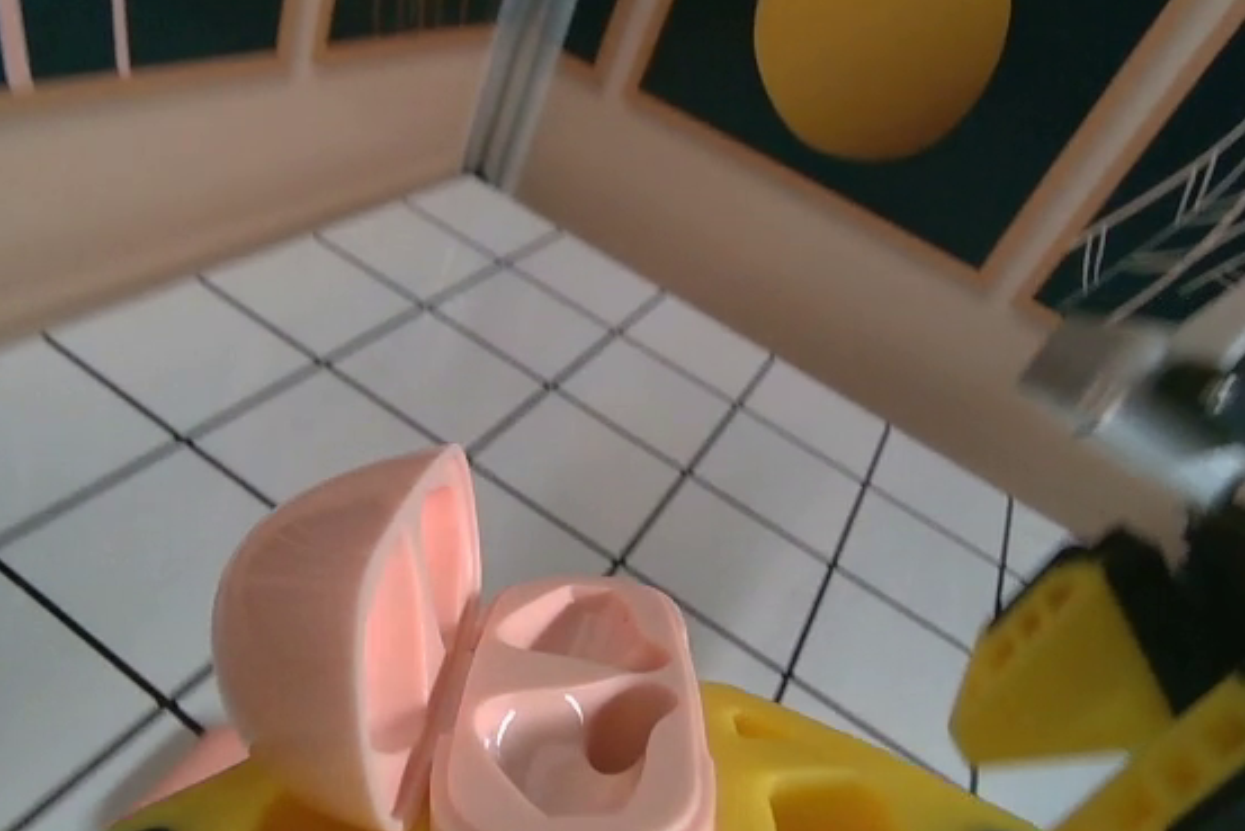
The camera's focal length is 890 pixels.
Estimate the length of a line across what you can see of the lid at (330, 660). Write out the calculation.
Real span: about 2.9 cm
Endpoints: (295, 791), (384, 463)
Span in pixels = sqrt((384 - 295)^2 + (791 - 463)^2) = 340 px
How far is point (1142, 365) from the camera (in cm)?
18.9
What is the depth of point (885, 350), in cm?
72.2
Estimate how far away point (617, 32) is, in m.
0.724
